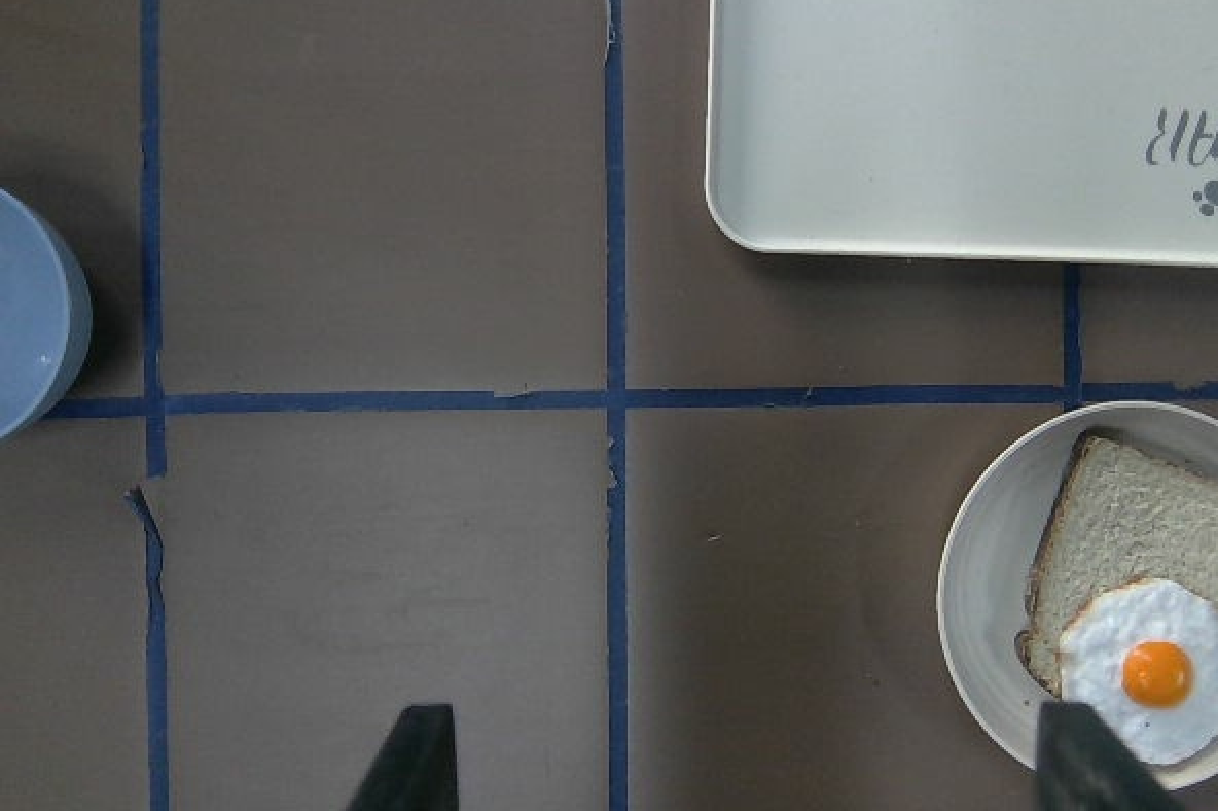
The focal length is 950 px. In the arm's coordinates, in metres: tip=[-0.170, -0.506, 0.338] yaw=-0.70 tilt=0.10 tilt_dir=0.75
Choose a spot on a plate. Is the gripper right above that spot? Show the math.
Plate: at (998, 525)
Spot straight below the gripper: (680, 493)
Offset right in the image: about 0.167 m
Offset up in the image: about -0.018 m
Image right, in the arm's axes = (cos(yaw), sin(yaw)) = (cos(-0.70), sin(-0.70)) = (0.765, -0.644)
Image up, in the arm's axes = (-sin(yaw), cos(yaw)) = (0.644, 0.765)
Move = offset right * image right + offset up * image up = 0.167 * (0.765, -0.644) + (-0.018) * (0.644, 0.765) = (0.116, -0.121) m
New position = tip + move = (-0.170, -0.506) + (0.116, -0.121) = (-0.054, -0.627) m
Length of the move = sqrt(0.116^2 + (-0.121)^2) = 0.168 m
Lined up (within 0.02 m)? 0.168 >= 0.02, so no
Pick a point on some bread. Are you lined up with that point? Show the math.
Bread: at (1132, 517)
Spot straight below the gripper: (680, 493)
Offset right in the image: about 0.228 m
Offset up in the image: about -0.012 m
Image right, in the arm's axes = (cos(yaw), sin(yaw)) = (cos(-0.70), sin(-0.70)) = (0.765, -0.644)
Image up, in the arm's axes = (-sin(yaw), cos(yaw)) = (0.644, 0.765)
Move = offset right * image right + offset up * image up = 0.228 * (0.765, -0.644) + (-0.012) * (0.644, 0.765) = (0.167, -0.156) m
New position = tip + move = (-0.170, -0.506) + (0.167, -0.156) = (-0.003, -0.662) m
Length of the move = sqrt(0.167^2 + (-0.156)^2) = 0.229 m
Lined up (within 0.02 m)? 0.229 >= 0.02, so no
